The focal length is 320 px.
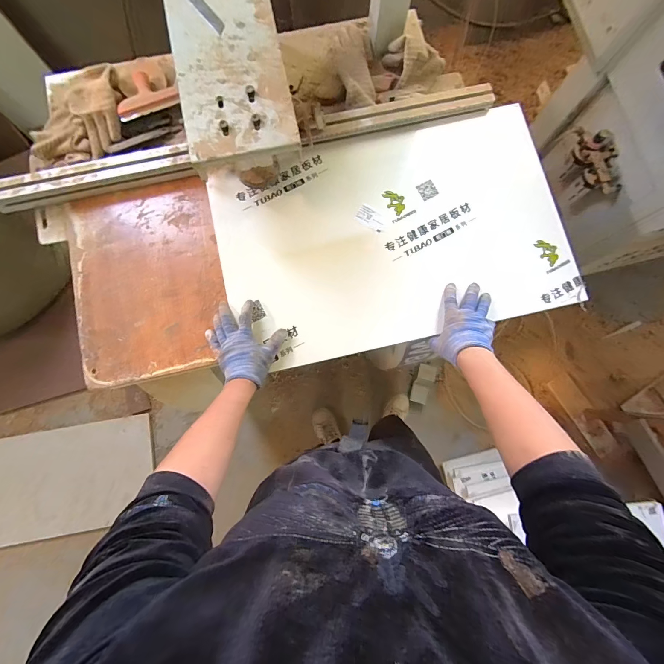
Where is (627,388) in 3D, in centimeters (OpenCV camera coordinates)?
(123.5, 23.6, 135.0)

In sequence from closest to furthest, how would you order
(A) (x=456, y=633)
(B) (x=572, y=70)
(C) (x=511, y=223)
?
(A) (x=456, y=633) < (C) (x=511, y=223) < (B) (x=572, y=70)

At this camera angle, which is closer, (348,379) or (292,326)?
(292,326)

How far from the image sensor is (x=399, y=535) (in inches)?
9.56

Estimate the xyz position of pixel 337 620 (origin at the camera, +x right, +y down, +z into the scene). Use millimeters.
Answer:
(3, 164, 184)

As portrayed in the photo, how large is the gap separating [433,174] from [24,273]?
2.081 m

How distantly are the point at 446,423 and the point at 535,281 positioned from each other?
2.946 ft

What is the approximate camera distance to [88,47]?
131.5 cm

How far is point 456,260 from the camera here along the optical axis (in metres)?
0.624

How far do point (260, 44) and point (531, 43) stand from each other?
77.38 inches

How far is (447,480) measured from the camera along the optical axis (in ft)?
4.273

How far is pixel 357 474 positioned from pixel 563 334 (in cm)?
147.7

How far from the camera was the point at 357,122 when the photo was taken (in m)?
0.651

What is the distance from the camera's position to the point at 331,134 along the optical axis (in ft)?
2.140

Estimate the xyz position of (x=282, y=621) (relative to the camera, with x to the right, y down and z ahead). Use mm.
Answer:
(-27, 160, 179)

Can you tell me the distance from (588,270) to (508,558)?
4.139ft

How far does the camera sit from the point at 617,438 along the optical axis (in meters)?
1.327

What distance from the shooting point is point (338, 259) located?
2.059ft

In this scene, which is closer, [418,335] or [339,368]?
[418,335]

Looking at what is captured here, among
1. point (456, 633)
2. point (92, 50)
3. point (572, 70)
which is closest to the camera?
point (456, 633)

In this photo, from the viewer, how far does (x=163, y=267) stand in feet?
2.132

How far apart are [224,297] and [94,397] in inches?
51.99

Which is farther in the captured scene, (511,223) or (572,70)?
(572,70)
